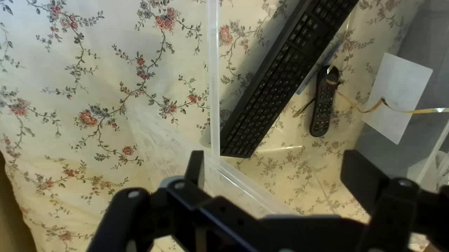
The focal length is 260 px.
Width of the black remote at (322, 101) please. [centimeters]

Looks like 5.0 cm.

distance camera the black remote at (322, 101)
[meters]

0.625 m, roughly.

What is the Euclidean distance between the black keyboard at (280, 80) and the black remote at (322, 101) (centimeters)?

approx 13.0 cm

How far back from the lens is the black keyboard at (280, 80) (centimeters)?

The depth is 57.6 cm.

